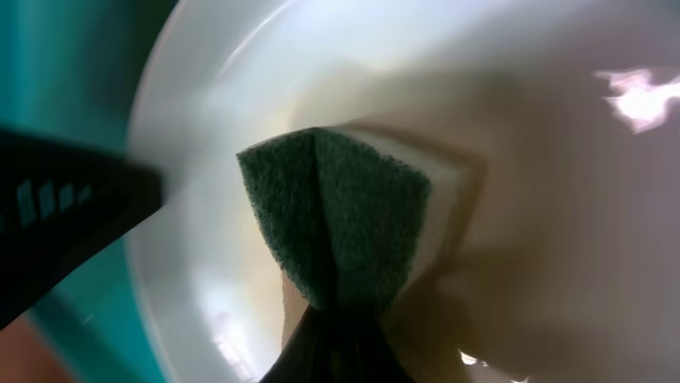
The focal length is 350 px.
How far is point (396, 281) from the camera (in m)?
0.083
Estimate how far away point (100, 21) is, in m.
0.149
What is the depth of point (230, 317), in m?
0.136
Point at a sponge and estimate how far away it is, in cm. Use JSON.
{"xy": [357, 196], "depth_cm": 8.6}
